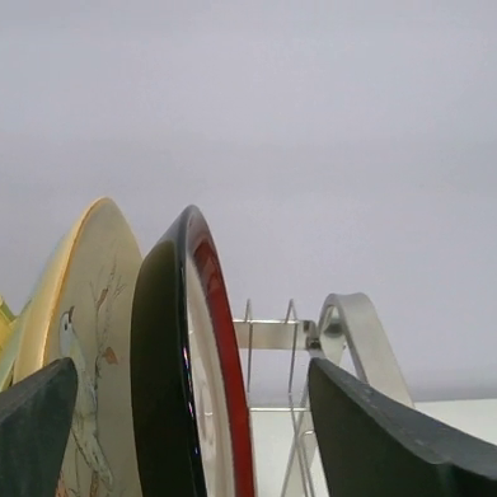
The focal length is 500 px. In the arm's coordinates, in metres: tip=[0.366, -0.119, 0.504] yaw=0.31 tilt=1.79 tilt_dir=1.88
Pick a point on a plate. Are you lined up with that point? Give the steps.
Plate: at (190, 407)
Spot straight below the gripper: (189, 378)
Gap right in the image ≈ 0.000 m
Gap up in the image ≈ -0.006 m
Image right, in the arm's axes = (cos(yaw), sin(yaw)) = (cos(0.31), sin(0.31)) = (0.952, 0.305)
Image up, in the arm's axes = (-sin(yaw), cos(yaw)) = (-0.305, 0.952)
Move = gap right * image right + gap up * image up = 0.000 * (0.952, 0.305) + (-0.006) * (-0.305, 0.952) = (0.002, -0.006) m
Target = tip + move = (0.366, -0.119) + (0.002, -0.006) = (0.368, -0.125) m
Length of the move = sqrt(0.002^2 + (-0.006)^2) = 0.006 m
Lined up (within 0.02 m)? 0.006 < 0.02, so yes
